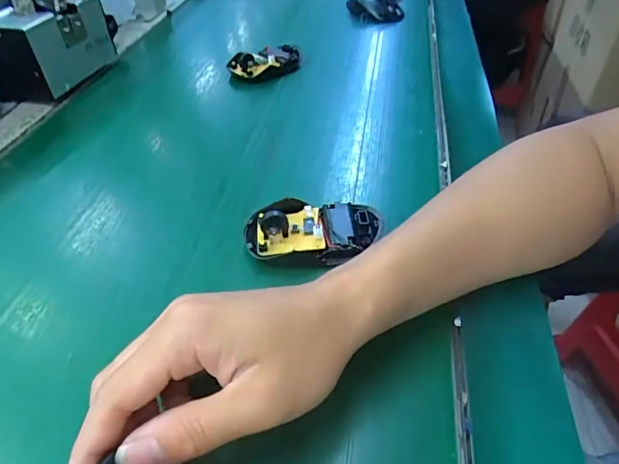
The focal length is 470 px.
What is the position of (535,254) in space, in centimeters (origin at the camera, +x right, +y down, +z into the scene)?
(13.9, 1.4, 28.7)

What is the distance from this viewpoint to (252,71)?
0.538 metres

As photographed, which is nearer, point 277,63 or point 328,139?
point 328,139

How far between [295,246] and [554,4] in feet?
5.649

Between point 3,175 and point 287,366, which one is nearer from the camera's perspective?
point 287,366

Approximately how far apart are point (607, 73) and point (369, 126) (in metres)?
0.751

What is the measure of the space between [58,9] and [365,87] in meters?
0.346

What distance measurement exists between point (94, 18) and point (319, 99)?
0.291 meters

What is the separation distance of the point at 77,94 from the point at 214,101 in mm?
157

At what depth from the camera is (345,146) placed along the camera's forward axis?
1.412ft

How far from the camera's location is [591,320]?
1001mm

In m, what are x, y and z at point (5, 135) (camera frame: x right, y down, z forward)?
(-0.301, -0.095, 0.462)

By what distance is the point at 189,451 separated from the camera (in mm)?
185

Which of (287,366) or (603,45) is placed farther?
(603,45)

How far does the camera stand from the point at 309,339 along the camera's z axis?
0.661 ft

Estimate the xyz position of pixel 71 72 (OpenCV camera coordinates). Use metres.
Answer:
(-0.266, -0.179, 0.521)

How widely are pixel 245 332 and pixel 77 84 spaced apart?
1.538 ft

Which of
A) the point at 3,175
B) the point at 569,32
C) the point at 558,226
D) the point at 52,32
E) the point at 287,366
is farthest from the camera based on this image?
the point at 569,32

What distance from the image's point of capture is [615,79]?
0.935 metres

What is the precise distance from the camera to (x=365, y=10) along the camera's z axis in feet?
2.277

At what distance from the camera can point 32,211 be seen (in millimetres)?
426

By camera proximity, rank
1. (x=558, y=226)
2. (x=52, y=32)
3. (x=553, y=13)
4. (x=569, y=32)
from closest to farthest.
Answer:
(x=558, y=226)
(x=52, y=32)
(x=569, y=32)
(x=553, y=13)

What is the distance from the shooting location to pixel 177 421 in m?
0.187
